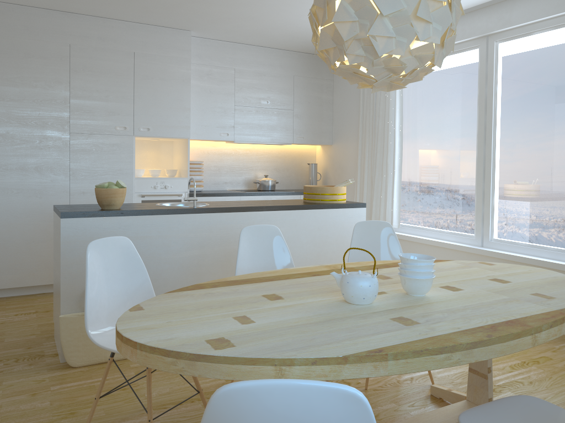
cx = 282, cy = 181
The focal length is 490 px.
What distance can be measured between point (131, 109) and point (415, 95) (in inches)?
117

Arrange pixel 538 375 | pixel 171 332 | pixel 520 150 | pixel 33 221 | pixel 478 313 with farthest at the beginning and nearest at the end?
pixel 33 221
pixel 520 150
pixel 538 375
pixel 478 313
pixel 171 332

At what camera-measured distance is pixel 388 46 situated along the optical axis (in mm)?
1866

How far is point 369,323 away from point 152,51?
4.20m

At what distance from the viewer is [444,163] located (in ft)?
16.0

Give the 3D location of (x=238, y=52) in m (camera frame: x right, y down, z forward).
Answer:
(-0.52, -1.51, 5.74)

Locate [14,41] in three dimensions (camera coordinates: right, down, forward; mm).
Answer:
(-2441, -1276, 4451)

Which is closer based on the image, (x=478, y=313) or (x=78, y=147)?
(x=478, y=313)

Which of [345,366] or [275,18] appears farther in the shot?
[275,18]

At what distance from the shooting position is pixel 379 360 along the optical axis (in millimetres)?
1379

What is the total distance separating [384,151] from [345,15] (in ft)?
11.9

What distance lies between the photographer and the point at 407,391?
2.73 metres

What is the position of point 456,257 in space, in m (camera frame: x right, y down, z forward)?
(1.65, 0.73, 4.64)

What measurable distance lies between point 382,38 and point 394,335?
1.08 m

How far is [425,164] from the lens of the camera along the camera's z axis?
201 inches

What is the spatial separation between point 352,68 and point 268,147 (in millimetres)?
4454

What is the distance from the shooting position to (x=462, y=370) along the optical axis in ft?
9.96

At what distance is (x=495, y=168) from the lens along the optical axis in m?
4.36

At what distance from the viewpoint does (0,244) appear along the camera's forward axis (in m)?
4.45

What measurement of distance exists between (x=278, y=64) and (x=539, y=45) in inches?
116

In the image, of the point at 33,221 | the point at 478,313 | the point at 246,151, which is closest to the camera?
the point at 478,313

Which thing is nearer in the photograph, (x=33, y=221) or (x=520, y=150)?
(x=520, y=150)

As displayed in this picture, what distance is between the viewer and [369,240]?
128 inches
